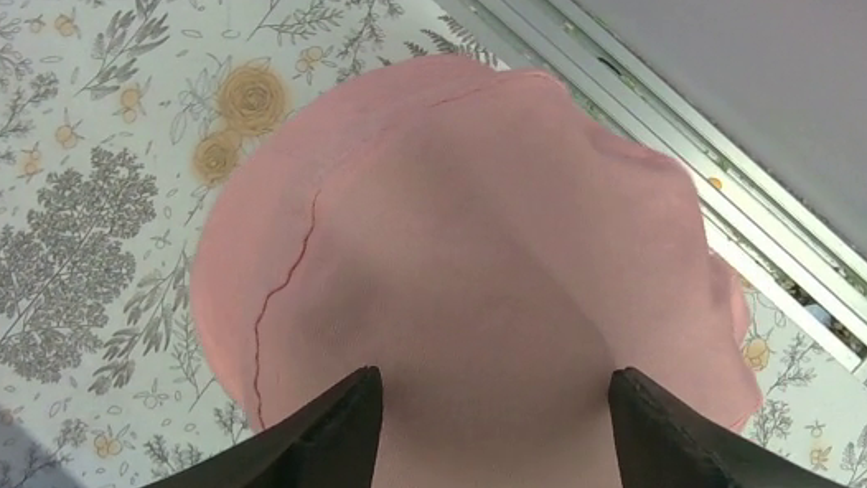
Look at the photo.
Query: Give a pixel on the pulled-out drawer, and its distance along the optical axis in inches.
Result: no pulled-out drawer in this image
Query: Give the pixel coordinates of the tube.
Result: not in view
